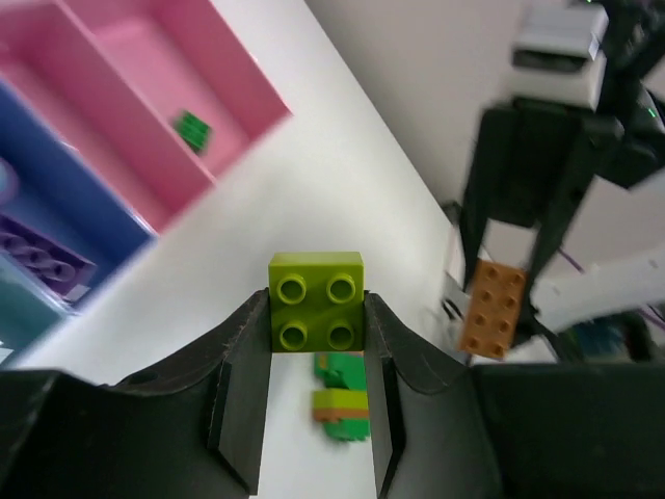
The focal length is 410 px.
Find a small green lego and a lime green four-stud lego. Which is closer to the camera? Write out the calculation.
Small green lego: at (191, 130), depth ≈ 39.1 cm
Lime green four-stud lego: at (317, 301), depth ≈ 13.2 cm
Depths: 13.2 < 39.1
Closer to the camera: lime green four-stud lego
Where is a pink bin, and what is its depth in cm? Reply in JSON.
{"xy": [249, 62], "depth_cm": 41.6}
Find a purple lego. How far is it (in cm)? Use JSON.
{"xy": [42, 260], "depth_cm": 26.9}
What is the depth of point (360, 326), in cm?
13.4
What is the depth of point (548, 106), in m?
0.255
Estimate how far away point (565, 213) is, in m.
0.260
